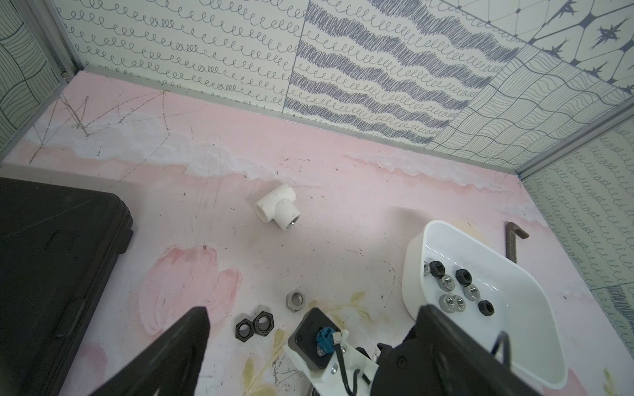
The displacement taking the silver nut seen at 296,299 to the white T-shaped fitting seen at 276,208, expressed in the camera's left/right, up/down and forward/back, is 32 millimeters to the left, 113 millimeters up and 33 millimeters forward.
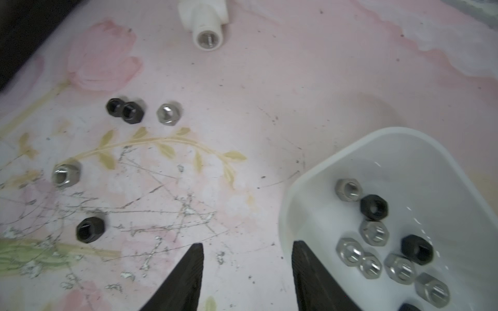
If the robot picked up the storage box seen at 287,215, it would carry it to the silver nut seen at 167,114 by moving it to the left in the frame.
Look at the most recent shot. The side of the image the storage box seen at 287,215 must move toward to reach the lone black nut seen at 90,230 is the left.
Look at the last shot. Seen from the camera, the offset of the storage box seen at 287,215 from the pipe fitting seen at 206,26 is 101 millimeters to the right, 224 millimeters down and 18 millimeters back.
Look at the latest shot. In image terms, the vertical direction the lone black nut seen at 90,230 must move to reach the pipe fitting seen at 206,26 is up.
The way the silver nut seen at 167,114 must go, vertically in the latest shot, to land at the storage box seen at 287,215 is down.
